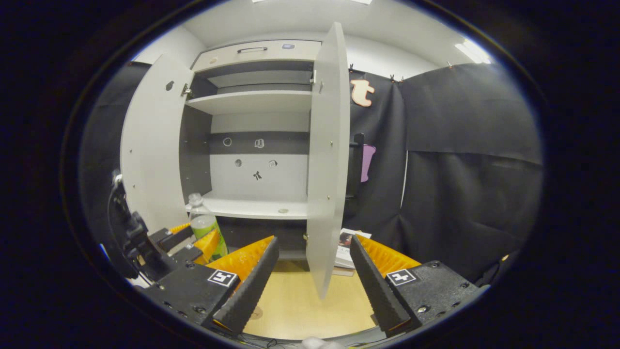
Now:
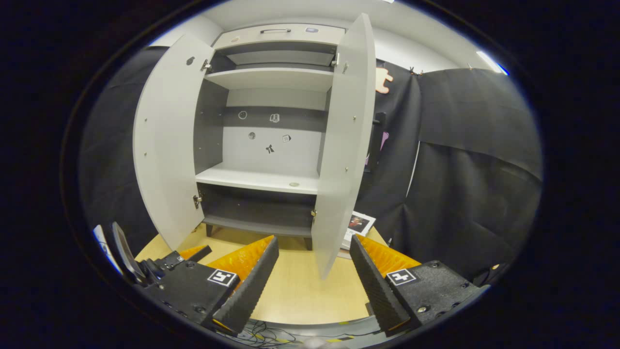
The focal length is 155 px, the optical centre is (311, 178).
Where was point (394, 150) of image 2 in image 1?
[382, 163]
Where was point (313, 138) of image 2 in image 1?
[299, 161]
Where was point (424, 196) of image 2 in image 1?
[418, 205]
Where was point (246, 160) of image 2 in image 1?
[234, 187]
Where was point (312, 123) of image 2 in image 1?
[296, 146]
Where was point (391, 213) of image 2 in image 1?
[388, 225]
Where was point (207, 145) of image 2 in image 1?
[194, 175]
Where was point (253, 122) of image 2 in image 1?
[238, 149]
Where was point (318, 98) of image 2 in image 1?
[300, 119]
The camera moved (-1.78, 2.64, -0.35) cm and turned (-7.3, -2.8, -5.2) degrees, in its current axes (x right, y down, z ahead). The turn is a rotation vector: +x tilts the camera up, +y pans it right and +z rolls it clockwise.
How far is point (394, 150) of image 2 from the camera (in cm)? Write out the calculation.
In image 1: (382, 163)
Lens distortion: too large to triangulate
Estimated depth ≈ 102.8 cm
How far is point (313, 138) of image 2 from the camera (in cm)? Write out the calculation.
In image 1: (299, 161)
Lens distortion: too large to triangulate
Estimated depth ≈ 63.9 cm
